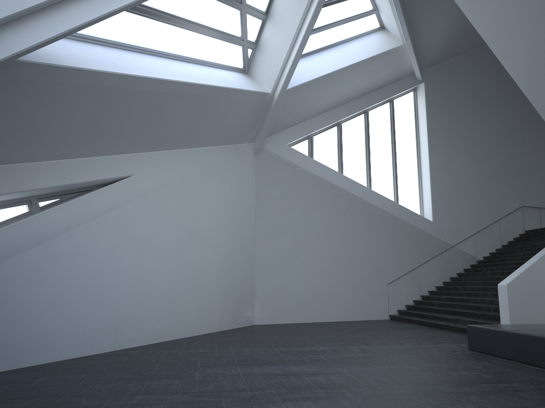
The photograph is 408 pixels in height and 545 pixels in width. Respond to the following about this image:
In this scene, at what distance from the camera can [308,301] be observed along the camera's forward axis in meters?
15.9

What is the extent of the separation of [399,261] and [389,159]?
13.7ft

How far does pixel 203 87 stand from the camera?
35.9ft

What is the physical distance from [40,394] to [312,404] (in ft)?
10.6

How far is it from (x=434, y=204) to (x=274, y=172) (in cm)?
704

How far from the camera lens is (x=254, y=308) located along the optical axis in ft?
49.5

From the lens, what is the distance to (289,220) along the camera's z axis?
16.1 meters

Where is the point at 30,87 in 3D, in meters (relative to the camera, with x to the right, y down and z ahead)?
(-3.65, -1.75, 7.10)

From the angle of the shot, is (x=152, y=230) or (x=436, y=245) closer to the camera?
(x=152, y=230)

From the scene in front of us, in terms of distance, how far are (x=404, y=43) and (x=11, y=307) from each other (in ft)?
49.4

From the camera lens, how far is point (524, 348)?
270 inches

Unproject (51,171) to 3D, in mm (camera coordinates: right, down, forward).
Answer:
(-3989, -592, 8533)

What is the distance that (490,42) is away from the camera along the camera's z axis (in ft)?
38.9

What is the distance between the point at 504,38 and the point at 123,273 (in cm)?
1035

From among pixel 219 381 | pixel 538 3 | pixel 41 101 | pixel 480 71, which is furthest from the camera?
pixel 480 71

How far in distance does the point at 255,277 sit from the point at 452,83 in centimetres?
1236

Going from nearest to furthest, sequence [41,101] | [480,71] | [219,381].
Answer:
[219,381], [41,101], [480,71]

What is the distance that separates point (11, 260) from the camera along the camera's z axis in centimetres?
739

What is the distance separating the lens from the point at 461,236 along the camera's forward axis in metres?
19.2

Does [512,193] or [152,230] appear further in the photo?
[512,193]

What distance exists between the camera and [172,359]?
8144 mm

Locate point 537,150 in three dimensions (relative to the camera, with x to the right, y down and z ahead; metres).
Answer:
(12.34, -2.51, 21.96)
